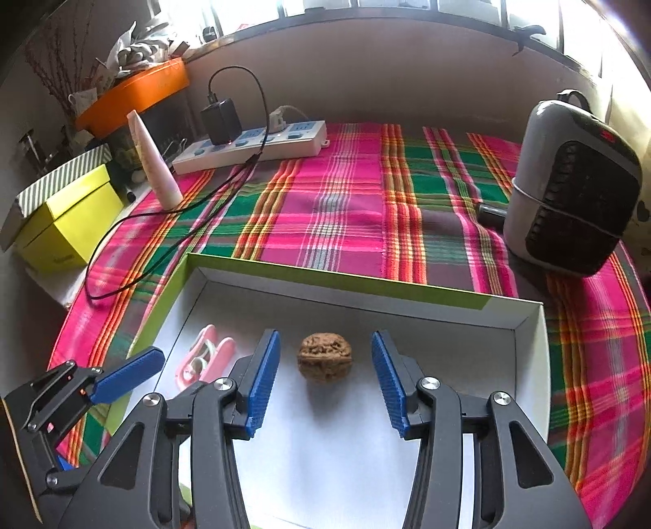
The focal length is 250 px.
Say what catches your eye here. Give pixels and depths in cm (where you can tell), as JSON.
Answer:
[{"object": "grey heater", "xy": [574, 191]}, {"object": "brown walnut", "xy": [324, 357], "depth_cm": 12.1}, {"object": "pink clip", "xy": [204, 358], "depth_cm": 13.8}]

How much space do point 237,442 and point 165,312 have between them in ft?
0.329

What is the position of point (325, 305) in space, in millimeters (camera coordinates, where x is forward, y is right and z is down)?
(164, 1, 21)

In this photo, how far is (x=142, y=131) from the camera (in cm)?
19.5

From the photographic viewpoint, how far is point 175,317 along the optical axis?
0.160m

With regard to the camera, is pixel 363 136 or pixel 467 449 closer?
pixel 467 449

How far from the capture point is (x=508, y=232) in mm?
156

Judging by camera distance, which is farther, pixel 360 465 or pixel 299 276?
pixel 299 276

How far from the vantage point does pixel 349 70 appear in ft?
1.102

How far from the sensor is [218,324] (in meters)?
0.167

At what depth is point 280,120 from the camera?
1.020ft

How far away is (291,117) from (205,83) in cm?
25.4

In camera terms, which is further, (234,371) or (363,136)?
(363,136)

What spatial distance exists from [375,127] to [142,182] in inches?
17.87

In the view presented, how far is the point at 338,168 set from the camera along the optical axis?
0.272 metres

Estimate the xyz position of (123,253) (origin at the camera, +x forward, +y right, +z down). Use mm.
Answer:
(246, -258, -25)

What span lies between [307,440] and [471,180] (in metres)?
0.289

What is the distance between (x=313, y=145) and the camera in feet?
0.936
